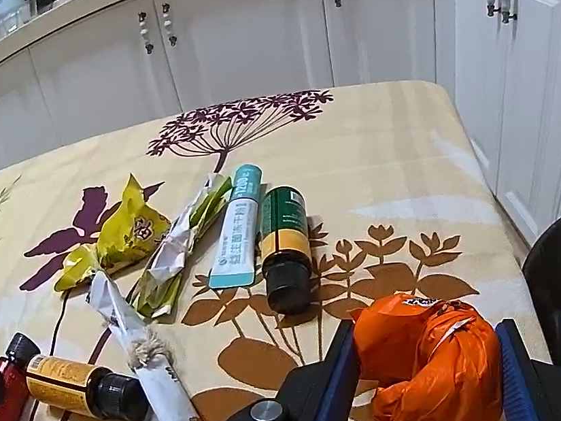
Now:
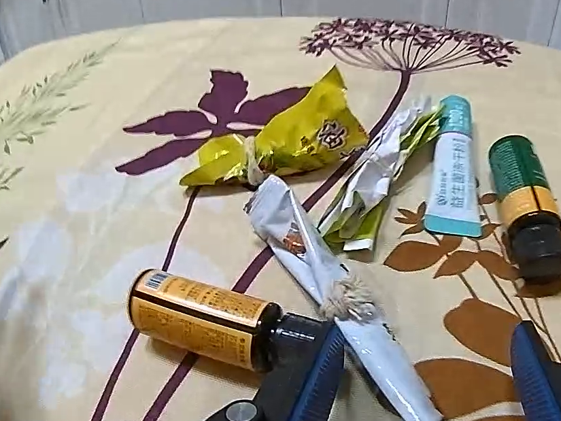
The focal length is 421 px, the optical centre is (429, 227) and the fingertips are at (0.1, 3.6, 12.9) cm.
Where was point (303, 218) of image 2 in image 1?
[117, 300]
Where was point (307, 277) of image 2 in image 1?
[123, 343]
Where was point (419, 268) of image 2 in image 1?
[204, 321]
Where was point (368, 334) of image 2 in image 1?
[151, 376]
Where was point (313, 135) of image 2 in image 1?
[130, 232]
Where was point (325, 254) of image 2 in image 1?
[132, 323]
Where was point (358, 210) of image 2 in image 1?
[156, 285]
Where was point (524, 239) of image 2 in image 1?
[271, 278]
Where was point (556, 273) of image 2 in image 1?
[303, 301]
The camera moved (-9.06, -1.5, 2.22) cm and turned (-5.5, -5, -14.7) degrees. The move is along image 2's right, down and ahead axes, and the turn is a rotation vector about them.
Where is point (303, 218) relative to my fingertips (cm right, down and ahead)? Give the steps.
Same point in image 1: (117, 300)
Lens distortion: too large to triangulate
Estimated depth: about 14.7 cm
Right of the camera = (x - centre x) * depth / focal length = (303 - 429) * 14.7 / 421 = -4.4 cm
Down from the camera = (y - centre y) * depth / focal length = (218 - 227) * 14.7 / 421 = -0.3 cm
Offset = (right, down, depth) - fingertips = (-4.4, -0.3, 14.7) - (0.1, 3.6, 12.9) = (-4.5, -3.9, 1.8) cm
Is that point where the fingertips would close? no
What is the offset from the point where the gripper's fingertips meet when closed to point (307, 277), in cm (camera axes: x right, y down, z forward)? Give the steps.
Same point in image 1: (123, 343)
Lens distortion: too large to triangulate
Estimated depth: about 14.2 cm
Right of the camera: about -4.3 cm
Down from the camera: about 1.8 cm
Offset = (right, down, depth) - fingertips = (-4.3, 1.8, 14.2) - (0.1, 3.6, 12.9) = (-4.4, -1.8, 1.3) cm
Is that point where the fingertips would close? no
